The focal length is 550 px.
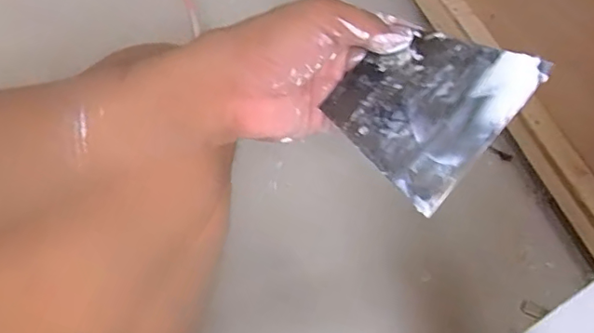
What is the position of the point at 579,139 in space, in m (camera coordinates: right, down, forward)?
(0.358, -0.034, 0.704)

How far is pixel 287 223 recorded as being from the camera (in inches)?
31.47

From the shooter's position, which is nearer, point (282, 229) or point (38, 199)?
point (38, 199)

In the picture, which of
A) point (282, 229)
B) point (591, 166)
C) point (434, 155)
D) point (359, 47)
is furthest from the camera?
point (282, 229)

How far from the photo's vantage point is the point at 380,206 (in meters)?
0.81

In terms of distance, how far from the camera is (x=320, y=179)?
0.83 metres

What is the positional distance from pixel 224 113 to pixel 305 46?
6.0 centimetres

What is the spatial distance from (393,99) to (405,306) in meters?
0.46

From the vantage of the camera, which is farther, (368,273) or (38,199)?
(368,273)

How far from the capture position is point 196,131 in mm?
320

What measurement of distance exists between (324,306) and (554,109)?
39.5cm

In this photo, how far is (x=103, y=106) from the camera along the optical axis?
310mm

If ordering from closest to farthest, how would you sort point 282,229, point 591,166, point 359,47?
point 359,47
point 591,166
point 282,229

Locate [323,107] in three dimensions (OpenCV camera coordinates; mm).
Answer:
(16, -37, 344)

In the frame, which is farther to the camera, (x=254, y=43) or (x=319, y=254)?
(x=319, y=254)

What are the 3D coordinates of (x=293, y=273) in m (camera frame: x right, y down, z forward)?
(-0.004, 0.146, 0.759)

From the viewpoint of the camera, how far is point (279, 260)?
30.26 inches

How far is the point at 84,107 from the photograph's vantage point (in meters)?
0.31

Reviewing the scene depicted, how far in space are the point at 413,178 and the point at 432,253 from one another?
19.07 inches

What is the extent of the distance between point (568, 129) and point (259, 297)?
1.494 ft

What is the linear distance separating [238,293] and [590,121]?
1.621ft

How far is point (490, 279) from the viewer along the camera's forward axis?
2.364 ft

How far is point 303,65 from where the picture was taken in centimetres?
30.9
